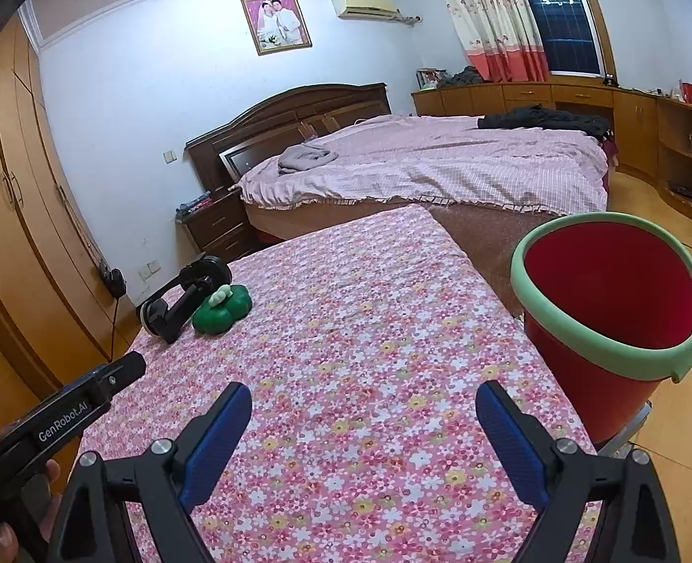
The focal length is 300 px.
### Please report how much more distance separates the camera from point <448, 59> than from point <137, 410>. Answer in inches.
95.7

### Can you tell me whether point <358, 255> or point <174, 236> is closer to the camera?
point <358, 255>

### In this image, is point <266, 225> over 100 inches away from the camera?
No.

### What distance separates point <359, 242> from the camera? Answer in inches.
18.2

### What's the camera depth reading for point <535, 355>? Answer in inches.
7.9

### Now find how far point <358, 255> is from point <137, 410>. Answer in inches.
14.8

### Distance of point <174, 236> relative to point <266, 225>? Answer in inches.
31.6

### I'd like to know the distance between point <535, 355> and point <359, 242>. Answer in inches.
12.4

